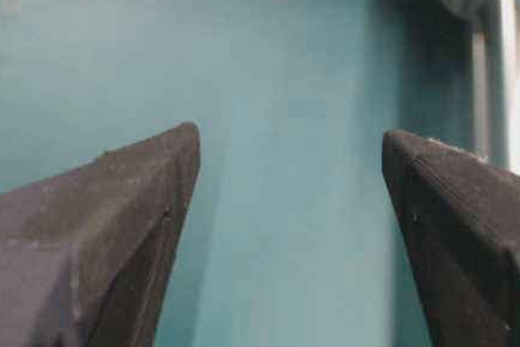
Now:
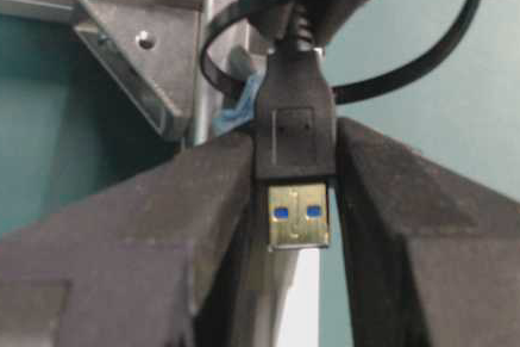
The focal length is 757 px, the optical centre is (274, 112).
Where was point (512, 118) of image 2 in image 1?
out of view
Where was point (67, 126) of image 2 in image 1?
[378, 11]
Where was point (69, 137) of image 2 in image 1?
[381, 19]
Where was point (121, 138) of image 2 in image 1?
[420, 21]
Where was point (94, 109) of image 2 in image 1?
out of view
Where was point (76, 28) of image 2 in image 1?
out of view
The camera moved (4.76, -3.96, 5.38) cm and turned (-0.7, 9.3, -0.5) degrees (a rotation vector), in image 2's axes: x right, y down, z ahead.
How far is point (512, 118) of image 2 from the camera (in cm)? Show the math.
Same point in image 1: out of view, so can't triangulate
Estimated depth: about 23.8 cm
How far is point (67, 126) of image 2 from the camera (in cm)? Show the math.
Same point in image 1: (378, 11)
Lens distortion: small
Without the rotation = (378, 11) rotated by (0.7, -9.3, 0.5) degrees = (255, 3)
Shift in x = 255 - 67 = 188 px
Pixels from centre = 255 - 274 = -19 px
Depth = (focal length * move right - pixels from centre * move ahead) / shift = (757 * 4.76 - (-19) * 5.38) / 188 = (3603.32 - (-102.22)) / 188 = 3705.54 / 188 = 19.7 cm
